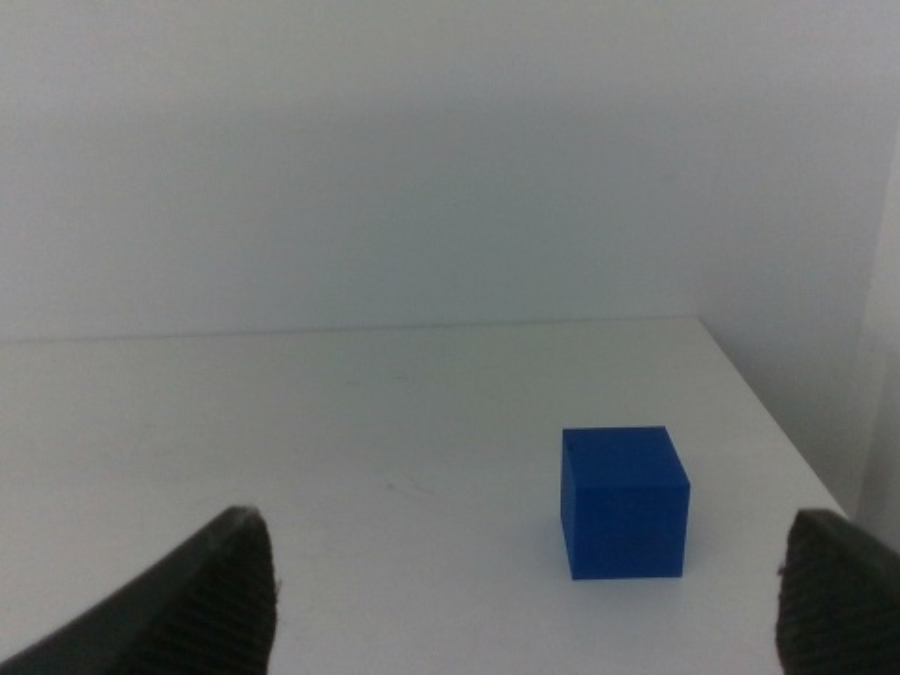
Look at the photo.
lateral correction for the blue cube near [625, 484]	Right
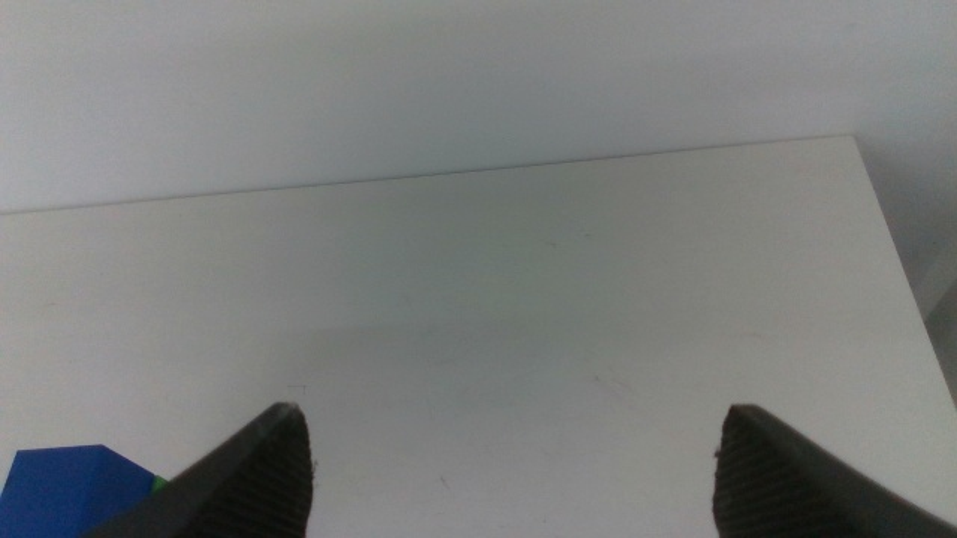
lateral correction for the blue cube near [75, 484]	Left
